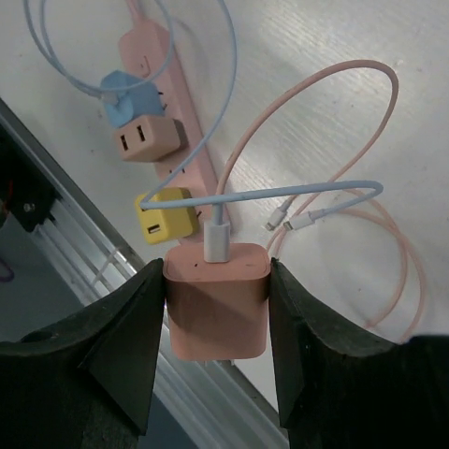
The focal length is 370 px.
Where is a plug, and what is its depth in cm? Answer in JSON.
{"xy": [149, 137], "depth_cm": 27.5}
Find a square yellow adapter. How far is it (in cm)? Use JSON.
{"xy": [163, 224], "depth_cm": 27.8}
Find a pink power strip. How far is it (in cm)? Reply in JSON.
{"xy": [142, 46], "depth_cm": 32.4}
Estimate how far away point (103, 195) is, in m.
0.40
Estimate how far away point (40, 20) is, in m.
0.41
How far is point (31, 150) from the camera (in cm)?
44.4
